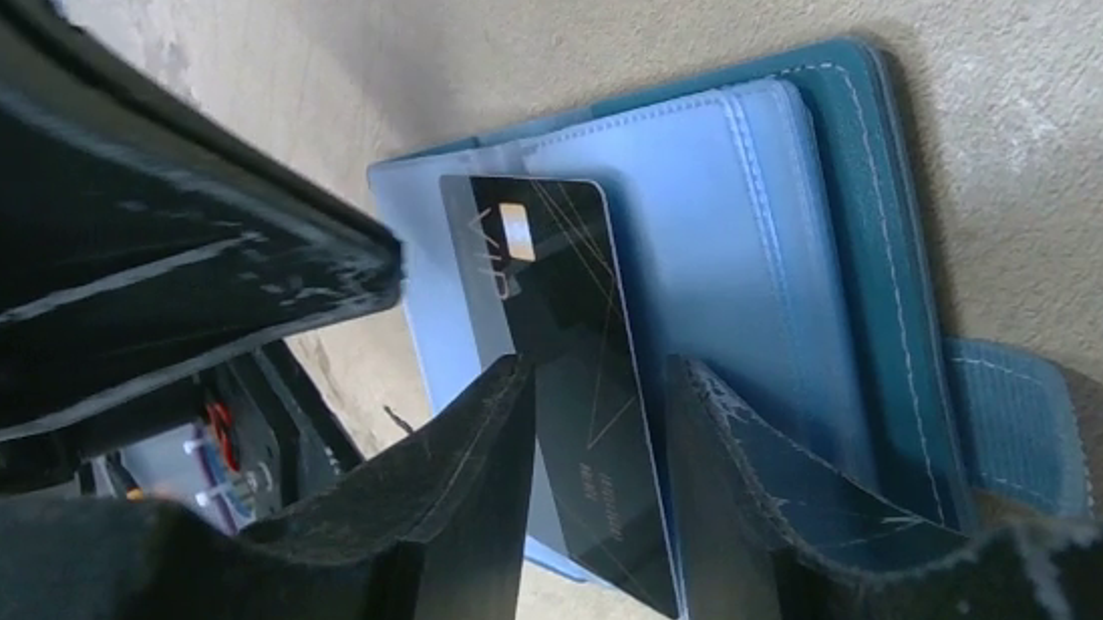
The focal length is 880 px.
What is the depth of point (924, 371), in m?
0.112
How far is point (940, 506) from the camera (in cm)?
11.5
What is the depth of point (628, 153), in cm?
13.9
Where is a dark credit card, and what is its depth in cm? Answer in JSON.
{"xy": [542, 222], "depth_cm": 15.9}
